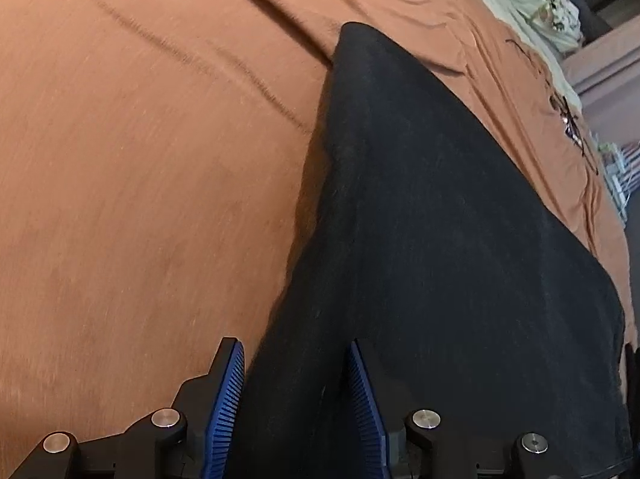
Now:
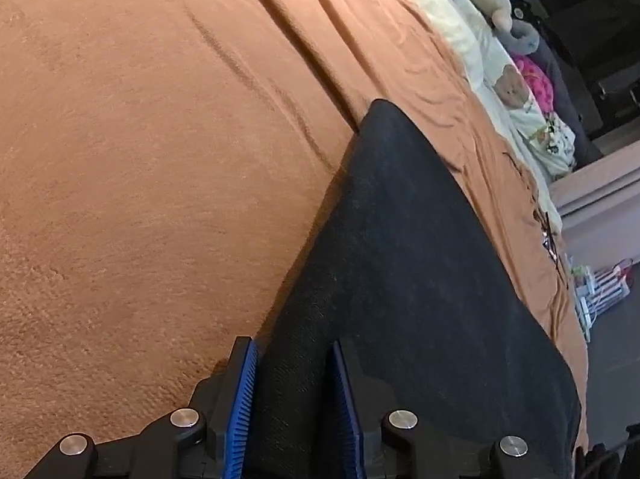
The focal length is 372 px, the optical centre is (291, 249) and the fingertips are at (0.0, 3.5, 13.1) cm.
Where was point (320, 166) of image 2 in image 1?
[289, 128]
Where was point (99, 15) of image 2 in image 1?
out of view
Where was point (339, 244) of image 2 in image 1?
[328, 238]
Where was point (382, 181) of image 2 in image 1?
[367, 139]
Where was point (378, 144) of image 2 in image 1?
[356, 87]
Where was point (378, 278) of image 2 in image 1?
[380, 259]
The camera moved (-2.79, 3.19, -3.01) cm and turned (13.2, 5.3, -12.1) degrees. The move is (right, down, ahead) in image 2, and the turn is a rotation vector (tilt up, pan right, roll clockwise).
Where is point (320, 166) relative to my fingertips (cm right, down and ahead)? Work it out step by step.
Match in image 1: (289, 128)
Lens distortion: small
With the camera's turn undone = (289, 128) rotated by (-13.2, -5.3, 12.1) degrees = (271, 216)
Parallax in y = 216 - 166 = 50 px
Pixels from centre = 216 - 249 = -33 px
Depth = (focal length * move down - pixels from centre * move ahead) / parallax = (372 * 3.19 - (-33) * (-3.01)) / 50 = (1186.68 - 99.33) / 50 = 1087.35 / 50 = 21.7 cm
Right of the camera = (x - centre x) * depth / focal length = (320 - 291) * 21.7 / 372 = 1.7 cm
Down from the camera = (y - centre y) * depth / focal length = (166 - 249) * 21.7 / 372 = -4.8 cm
From the fingertips = (right, down, depth) - fingertips = (1.7, -4.8, 21.7) - (0.0, 3.5, 13.1) = (1.7, -8.3, 8.6) cm
Between the fingers? no
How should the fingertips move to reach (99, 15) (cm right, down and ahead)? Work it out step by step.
Match in image 1: out of view, so can't triangulate
Depth ~ 14.8 cm
Right of the camera ~ -10.2 cm
Down from the camera ~ -12.4 cm
From the fingertips = (right, down, depth) - fingertips = (-10.2, -12.4, 14.8) - (0.0, 3.5, 13.1) = (-10.2, -15.9, 1.7) cm
Between the fingers? no
